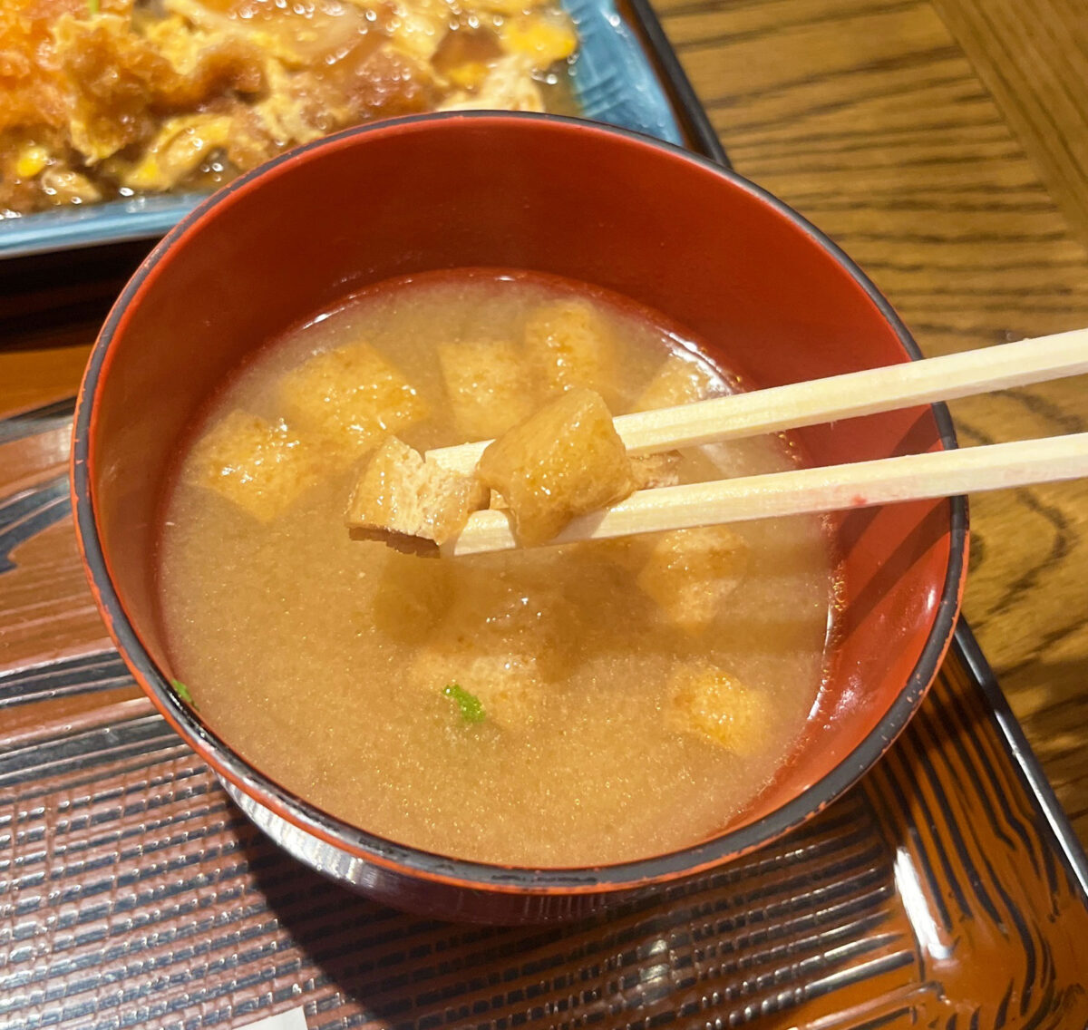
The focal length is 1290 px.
Operator: What does the bowl rim near (x=415, y=855) measure across? I need it in inches.
Robot: 3.9 in
Operator: Is the golden brown tofu cube near (x=558, y=466) small enough across to fit a 1.1 in opening? Reply YES or NO.
Robot: YES
Operator: Can you measure the bowl rim near (x=415, y=855) to the golden brown tofu cube near (x=558, y=466)? I need it in inches.
Robot: 2.0 in
